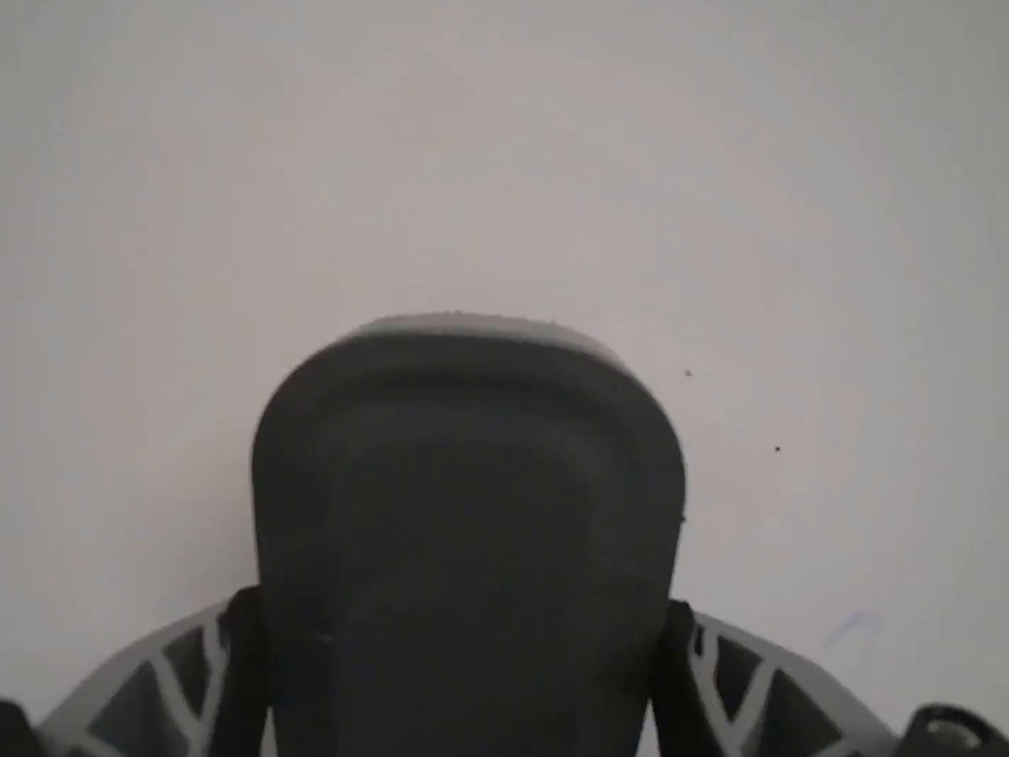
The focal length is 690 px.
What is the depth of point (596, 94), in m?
0.118
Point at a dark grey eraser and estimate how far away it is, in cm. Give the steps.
Location: (467, 636)
Edge pixels: (265, 618), (656, 641)
Span in pixels = √((656 - 265)² + (641 - 618)²) = 392 px
True span ≈ 5.8 cm
Depth = focal length × true span / span in pixels = 690 × 5.8 / 392 = 10.2 cm
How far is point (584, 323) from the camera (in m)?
0.125
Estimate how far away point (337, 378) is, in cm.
8.9
